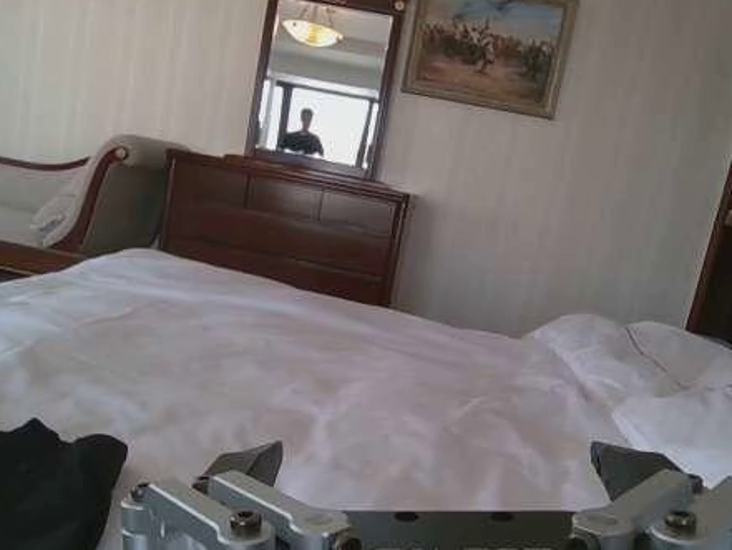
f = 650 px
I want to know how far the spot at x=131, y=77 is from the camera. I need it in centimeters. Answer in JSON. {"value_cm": 363.9}
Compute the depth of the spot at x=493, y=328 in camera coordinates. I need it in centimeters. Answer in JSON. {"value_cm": 350.7}
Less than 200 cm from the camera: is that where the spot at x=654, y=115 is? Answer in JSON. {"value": false}
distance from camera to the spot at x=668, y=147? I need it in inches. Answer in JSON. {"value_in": 129.3}
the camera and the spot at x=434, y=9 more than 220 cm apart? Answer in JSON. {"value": true}
